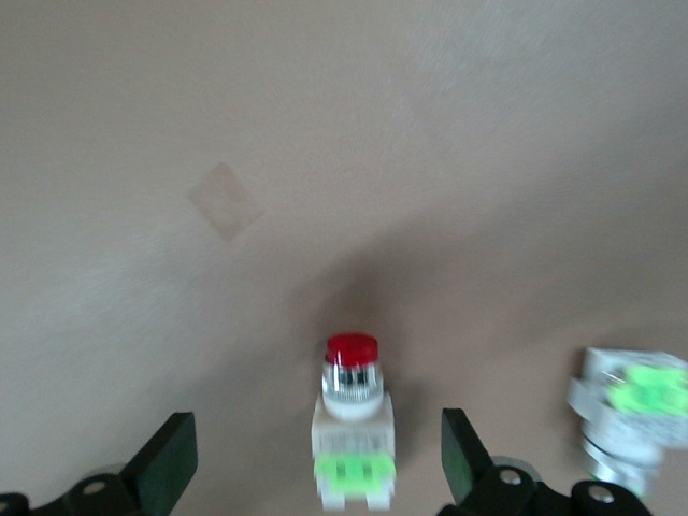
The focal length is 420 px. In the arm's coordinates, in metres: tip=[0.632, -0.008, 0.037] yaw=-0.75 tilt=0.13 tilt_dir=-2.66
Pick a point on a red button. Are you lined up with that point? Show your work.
Red button: at (349, 349)
Where the gripper would land: (325, 398)
Offset right in the picture ≈ 0.011 m
Offset up in the picture ≈ 0.019 m
Picture right, in the arm's axes = (cos(yaw), sin(yaw)) = (cos(-0.75), sin(-0.75)) = (0.732, -0.682)
Picture up, in the arm's axes = (-sin(yaw), cos(yaw)) = (0.682, 0.732)
Move = offset right * picture right + offset up * picture up = 0.011 * (0.732, -0.682) + 0.019 * (0.682, 0.732) = (0.021, 0.006) m
Target = tip + move = (0.632, -0.008) + (0.021, 0.006) = (0.653, -0.002) m
Length of the move = sqrt(0.021^2 + 0.006^2) = 0.022 m
Lined up (within 0.02 m)? 0.022 >= 0.02, so no
